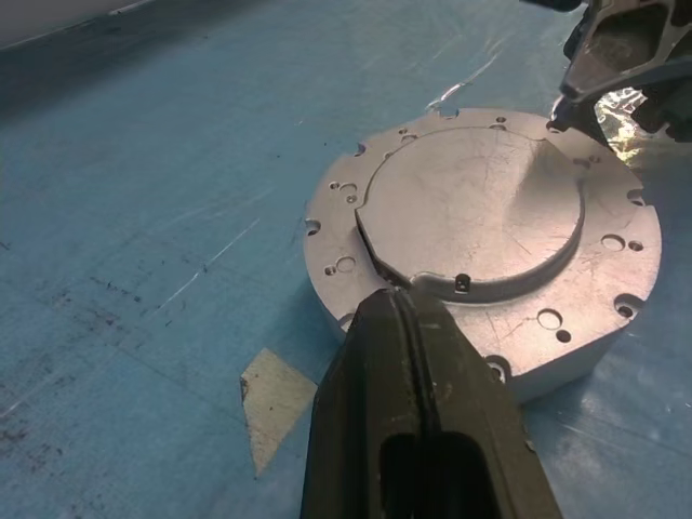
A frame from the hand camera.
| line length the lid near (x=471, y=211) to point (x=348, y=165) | 1.8 in |
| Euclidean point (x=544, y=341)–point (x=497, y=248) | 1.0 in |
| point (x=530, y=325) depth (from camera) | 3.9 in |
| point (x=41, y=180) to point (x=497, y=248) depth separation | 5.1 in |
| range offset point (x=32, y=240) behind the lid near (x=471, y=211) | 3.2 in |
